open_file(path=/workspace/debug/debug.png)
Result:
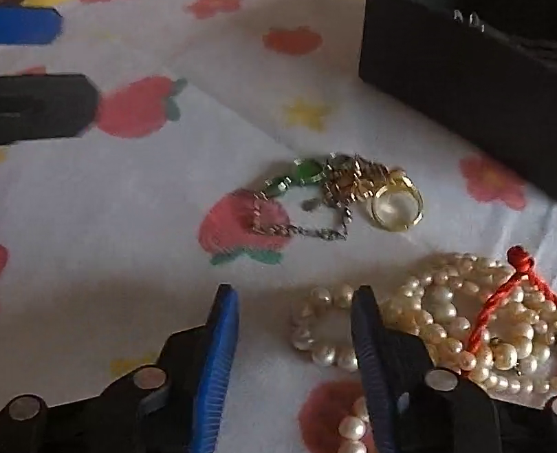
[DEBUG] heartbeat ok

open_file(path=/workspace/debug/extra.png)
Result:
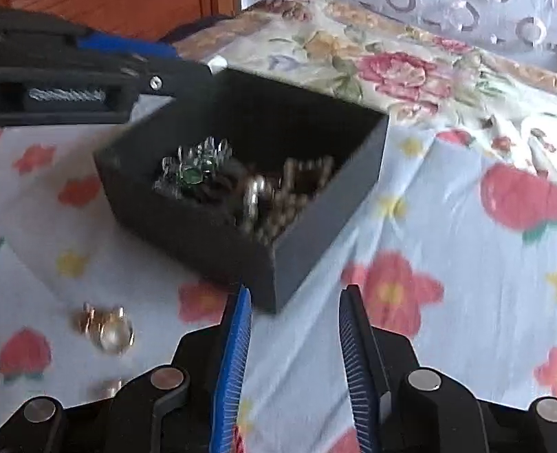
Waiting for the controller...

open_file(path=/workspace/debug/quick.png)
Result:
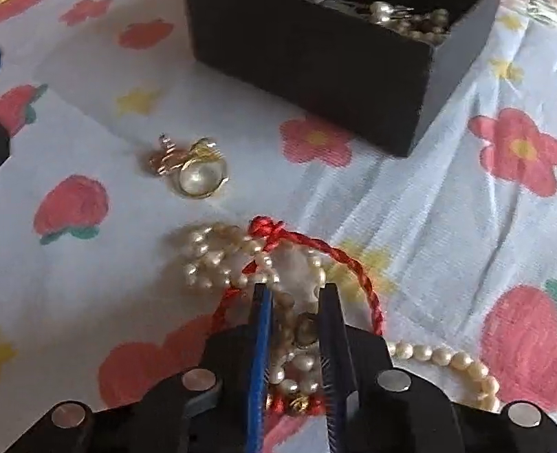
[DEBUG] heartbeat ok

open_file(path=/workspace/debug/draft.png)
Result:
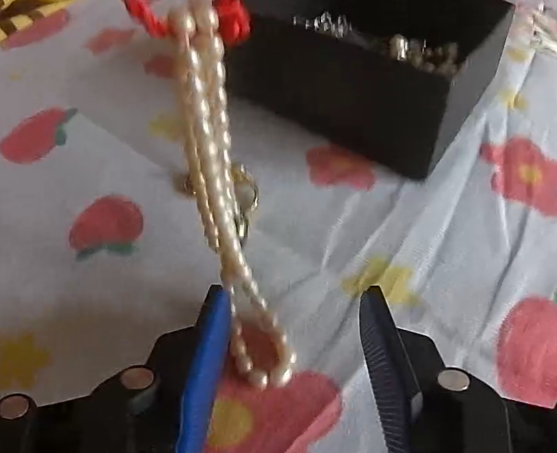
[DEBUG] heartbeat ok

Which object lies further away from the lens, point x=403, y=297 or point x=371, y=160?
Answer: point x=371, y=160
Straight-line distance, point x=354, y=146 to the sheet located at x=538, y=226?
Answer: 0.094 m
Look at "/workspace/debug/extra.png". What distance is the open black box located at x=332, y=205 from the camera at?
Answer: 0.216 m
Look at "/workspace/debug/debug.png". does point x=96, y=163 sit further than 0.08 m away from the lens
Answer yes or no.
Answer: yes
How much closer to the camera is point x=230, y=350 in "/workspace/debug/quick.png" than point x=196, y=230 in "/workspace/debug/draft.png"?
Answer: 0.077 m
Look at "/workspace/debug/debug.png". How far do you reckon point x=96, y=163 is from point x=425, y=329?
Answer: 0.153 m
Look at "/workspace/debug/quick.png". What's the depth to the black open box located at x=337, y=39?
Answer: 0.147 m
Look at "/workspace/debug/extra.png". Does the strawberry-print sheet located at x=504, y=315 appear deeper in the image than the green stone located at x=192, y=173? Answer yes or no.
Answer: no
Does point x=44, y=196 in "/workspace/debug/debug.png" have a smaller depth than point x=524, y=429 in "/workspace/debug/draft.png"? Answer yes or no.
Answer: no
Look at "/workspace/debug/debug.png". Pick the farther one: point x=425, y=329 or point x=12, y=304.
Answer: point x=12, y=304
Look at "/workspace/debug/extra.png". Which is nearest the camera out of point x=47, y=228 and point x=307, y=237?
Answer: point x=307, y=237
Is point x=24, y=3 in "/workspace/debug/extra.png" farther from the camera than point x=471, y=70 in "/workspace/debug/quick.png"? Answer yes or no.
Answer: yes
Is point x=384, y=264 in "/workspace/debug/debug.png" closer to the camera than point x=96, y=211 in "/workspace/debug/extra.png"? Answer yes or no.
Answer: yes
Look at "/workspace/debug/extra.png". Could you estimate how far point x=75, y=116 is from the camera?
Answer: 0.118 m
